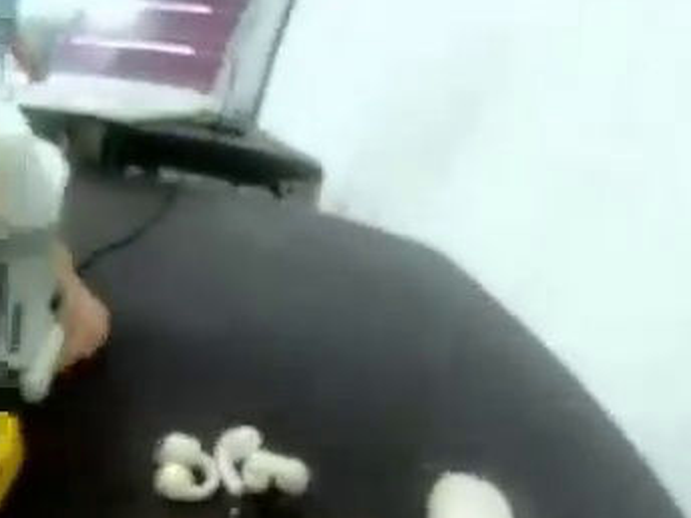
[request] Determine whether the spot at pixel (181,41) is located at a distance greater than 0.3 m from the camera.
[reply] Yes.
[request] Given the spot at pixel (101,51) and the spot at pixel (217,444), return the one closer to the camera.
[reply] The spot at pixel (217,444).
[request] What's the distance to the spot at pixel (260,508) from the camera position? In metres, please. Round it.
[reply] Approximately 0.16 m.
[request] quick check: the spot at pixel (260,498) or the spot at pixel (115,93) closer to cam?
[reply] The spot at pixel (260,498).
[request] Is distance camera to the spot at pixel (497,342) smaller than 0.27 m?
[reply] No.
[request] The spot at pixel (497,342) from the spot at pixel (181,41), distance? In metres, please. Round it.
[reply] Approximately 0.65 m.
